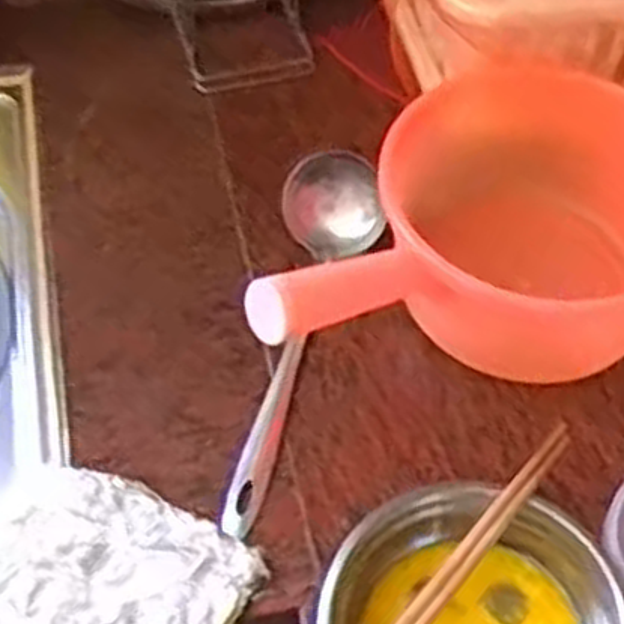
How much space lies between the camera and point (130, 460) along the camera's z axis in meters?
0.69

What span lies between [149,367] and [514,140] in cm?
28.2

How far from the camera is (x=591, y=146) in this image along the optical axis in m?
0.72

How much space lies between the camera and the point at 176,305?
2.469 feet

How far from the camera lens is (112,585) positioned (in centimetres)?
63.4

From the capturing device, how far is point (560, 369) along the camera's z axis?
697 mm

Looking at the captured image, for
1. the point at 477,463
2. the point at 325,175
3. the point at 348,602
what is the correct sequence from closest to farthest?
1. the point at 348,602
2. the point at 477,463
3. the point at 325,175

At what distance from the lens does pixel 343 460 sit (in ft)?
2.24

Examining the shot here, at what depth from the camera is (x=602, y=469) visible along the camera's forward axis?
683 mm

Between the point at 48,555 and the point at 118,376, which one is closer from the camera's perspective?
the point at 48,555

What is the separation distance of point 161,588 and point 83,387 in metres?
0.15

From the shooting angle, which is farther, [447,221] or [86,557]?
[447,221]

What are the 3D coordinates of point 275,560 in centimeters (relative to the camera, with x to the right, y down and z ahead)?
(-2.0, 14.2, 64.5)

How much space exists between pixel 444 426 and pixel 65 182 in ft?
1.10

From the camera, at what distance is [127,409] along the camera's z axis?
707mm

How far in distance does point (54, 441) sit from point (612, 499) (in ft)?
1.14

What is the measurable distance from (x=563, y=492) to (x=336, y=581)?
166 mm

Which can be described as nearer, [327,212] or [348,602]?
[348,602]

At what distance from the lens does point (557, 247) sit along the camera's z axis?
2.427ft

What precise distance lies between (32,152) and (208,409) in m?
0.27

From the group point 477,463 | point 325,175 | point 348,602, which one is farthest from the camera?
point 325,175

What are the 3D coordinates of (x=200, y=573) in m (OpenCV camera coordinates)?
(-0.062, 0.147, 0.636)

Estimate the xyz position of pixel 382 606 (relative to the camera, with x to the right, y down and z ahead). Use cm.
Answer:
(4.0, 16.6, 62.6)
